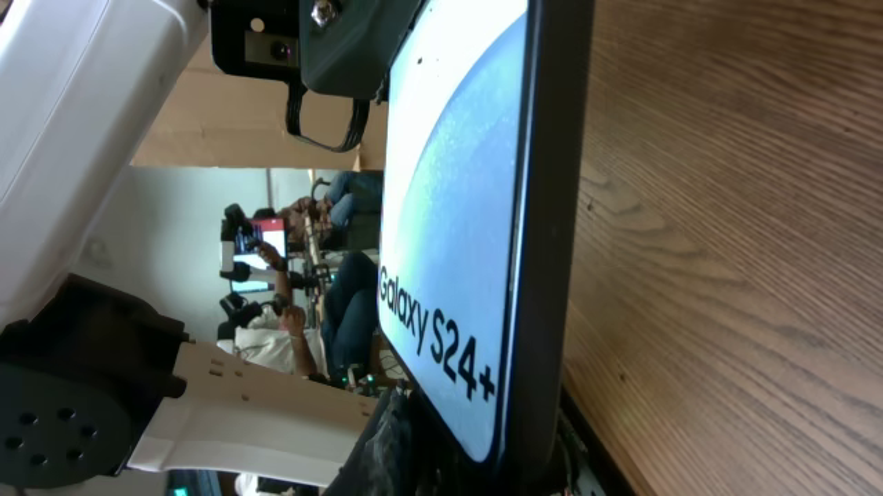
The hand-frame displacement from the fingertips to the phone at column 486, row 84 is eight millimetres right, sixty-five millimetres up and three millimetres forward.
